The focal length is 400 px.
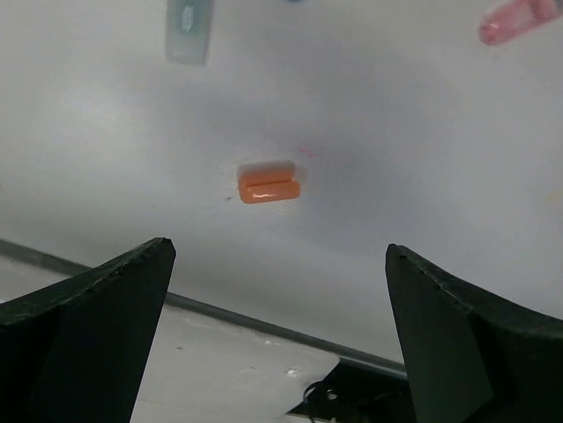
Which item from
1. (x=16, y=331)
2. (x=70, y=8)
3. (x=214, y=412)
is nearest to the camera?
(x=16, y=331)

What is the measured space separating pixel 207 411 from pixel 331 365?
15.5 centimetres

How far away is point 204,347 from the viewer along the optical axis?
392 mm

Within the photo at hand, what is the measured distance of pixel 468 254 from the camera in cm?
38.8

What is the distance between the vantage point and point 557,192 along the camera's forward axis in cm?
36.3

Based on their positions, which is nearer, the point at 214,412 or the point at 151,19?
the point at 151,19

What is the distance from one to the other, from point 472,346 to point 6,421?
3.45 inches

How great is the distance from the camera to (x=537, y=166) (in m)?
0.34

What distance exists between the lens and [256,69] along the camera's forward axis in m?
0.26

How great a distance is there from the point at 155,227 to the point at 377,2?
0.23 meters

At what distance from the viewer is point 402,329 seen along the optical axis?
0.13 m

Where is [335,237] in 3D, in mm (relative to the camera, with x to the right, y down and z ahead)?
(48, 23, 351)

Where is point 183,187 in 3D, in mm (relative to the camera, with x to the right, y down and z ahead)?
(-75, -18, 303)

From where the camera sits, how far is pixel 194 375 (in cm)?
41.4

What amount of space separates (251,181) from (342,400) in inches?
12.57

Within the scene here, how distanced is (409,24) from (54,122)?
247mm

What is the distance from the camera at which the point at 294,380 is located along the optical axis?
445 millimetres

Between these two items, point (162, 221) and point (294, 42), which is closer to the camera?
point (294, 42)

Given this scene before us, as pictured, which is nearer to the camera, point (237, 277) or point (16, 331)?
point (16, 331)

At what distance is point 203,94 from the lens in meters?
0.27

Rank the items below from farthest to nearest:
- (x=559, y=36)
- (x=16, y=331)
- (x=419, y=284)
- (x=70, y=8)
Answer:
(x=559, y=36), (x=70, y=8), (x=419, y=284), (x=16, y=331)

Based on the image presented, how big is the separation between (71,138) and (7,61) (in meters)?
0.06

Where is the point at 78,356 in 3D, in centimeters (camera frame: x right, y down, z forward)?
(-4.5, 3.2, 8.9)
